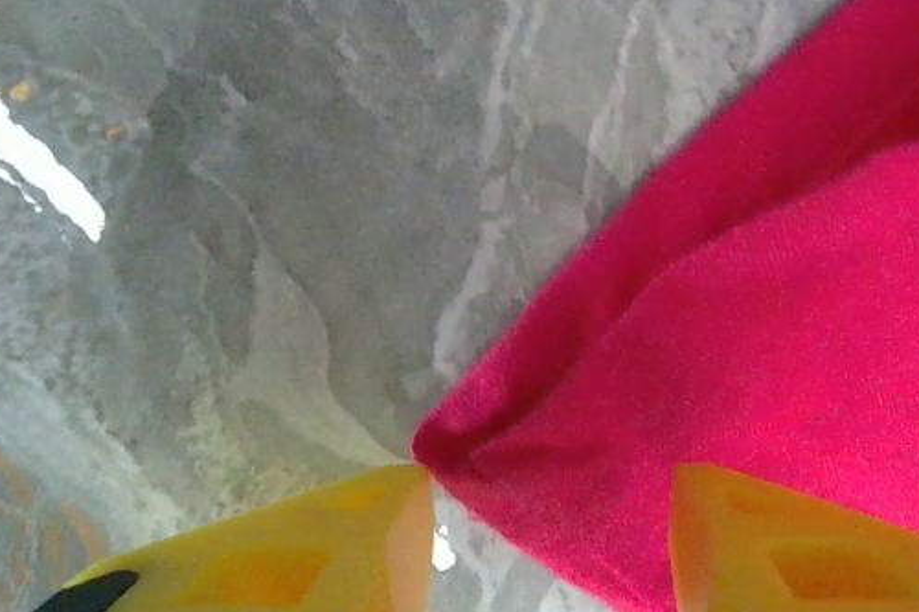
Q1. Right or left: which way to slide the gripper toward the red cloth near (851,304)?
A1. right

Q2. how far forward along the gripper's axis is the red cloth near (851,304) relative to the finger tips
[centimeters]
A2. 1.5 cm

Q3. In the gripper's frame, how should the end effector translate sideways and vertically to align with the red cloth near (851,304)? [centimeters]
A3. right: 4.1 cm and up: 2.1 cm

